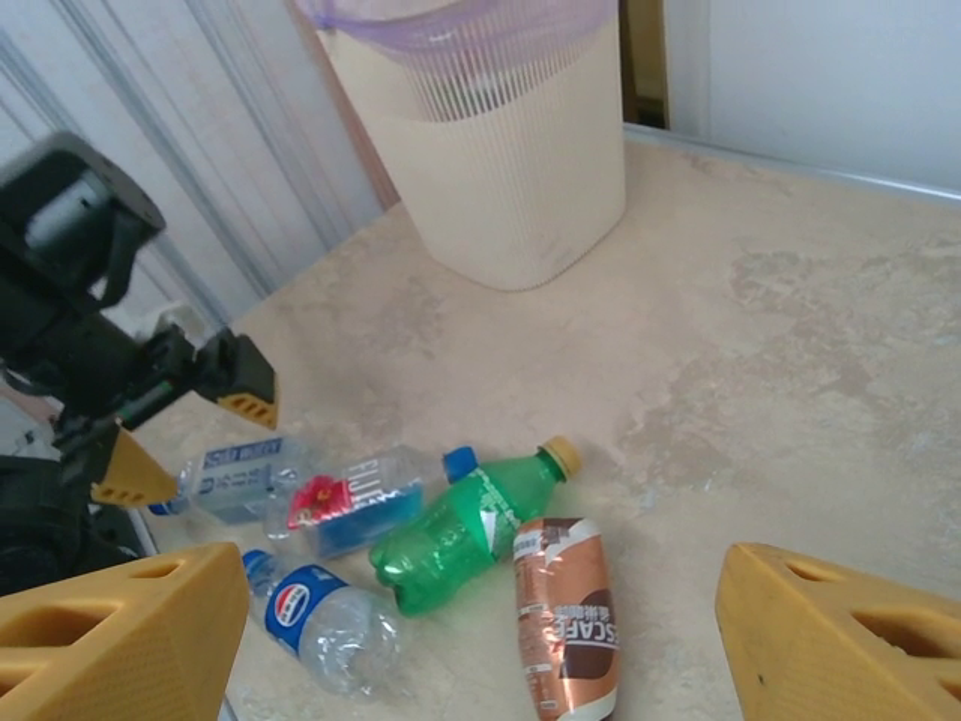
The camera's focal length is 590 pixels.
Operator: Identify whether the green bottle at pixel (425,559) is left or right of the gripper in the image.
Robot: left
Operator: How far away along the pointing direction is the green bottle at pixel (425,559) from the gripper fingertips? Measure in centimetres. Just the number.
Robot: 21.7
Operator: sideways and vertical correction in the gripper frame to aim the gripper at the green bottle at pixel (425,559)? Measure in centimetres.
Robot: left: 3.7, then down: 22.0
